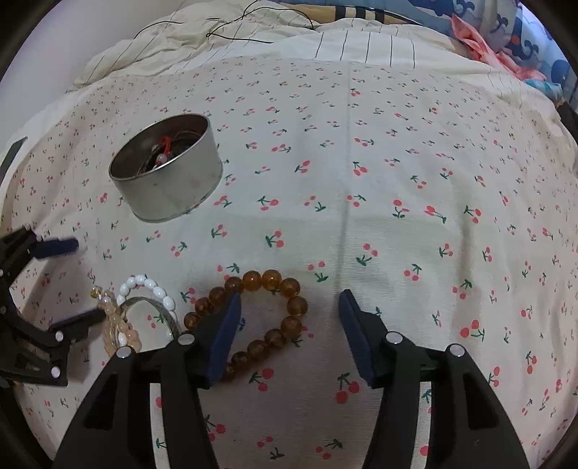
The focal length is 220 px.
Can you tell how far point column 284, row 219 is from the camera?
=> 5.7 inches
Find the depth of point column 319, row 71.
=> 10.7 inches
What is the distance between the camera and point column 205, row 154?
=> 6.0 inches
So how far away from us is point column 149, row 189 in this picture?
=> 5.2 inches
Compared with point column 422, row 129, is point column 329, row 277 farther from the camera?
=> no
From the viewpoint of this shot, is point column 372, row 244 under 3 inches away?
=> no
